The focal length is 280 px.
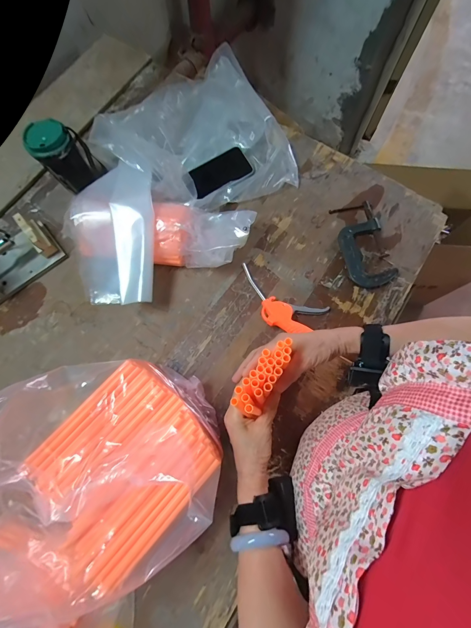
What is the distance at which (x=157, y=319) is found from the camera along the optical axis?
22.74 inches

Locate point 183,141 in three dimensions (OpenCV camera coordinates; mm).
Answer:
(-121, -397, 652)

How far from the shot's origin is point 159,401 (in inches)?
15.57

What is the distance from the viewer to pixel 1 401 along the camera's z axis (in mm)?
302

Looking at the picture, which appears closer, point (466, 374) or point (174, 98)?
point (466, 374)

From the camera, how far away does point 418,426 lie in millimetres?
208

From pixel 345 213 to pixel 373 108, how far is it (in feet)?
3.76

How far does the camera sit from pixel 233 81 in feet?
2.20

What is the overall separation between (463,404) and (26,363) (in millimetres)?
670

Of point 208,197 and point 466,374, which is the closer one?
point 466,374

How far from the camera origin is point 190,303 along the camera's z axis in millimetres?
586

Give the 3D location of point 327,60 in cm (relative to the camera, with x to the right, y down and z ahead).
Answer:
(38.4, -105.9, 118.0)

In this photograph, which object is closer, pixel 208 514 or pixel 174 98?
pixel 208 514

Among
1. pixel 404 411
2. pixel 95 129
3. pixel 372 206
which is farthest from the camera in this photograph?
pixel 372 206

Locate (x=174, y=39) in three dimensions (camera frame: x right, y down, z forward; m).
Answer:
(-0.237, -1.064, 1.097)

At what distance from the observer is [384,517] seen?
179 millimetres

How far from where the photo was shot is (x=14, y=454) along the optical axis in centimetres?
30.8

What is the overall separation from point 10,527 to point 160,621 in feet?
0.92

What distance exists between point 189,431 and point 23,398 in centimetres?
19.9

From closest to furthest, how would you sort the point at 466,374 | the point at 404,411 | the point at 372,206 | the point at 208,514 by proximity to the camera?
the point at 466,374 → the point at 404,411 → the point at 208,514 → the point at 372,206

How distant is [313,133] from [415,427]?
5.553ft

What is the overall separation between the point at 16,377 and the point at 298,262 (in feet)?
1.98

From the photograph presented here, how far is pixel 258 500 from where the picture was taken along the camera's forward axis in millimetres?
349
